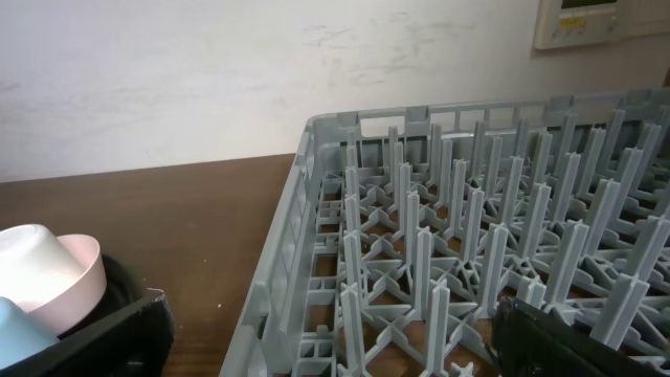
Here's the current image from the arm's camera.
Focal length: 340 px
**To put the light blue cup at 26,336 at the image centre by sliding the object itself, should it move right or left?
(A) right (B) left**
A

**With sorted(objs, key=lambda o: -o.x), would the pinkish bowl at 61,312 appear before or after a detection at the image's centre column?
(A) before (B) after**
B

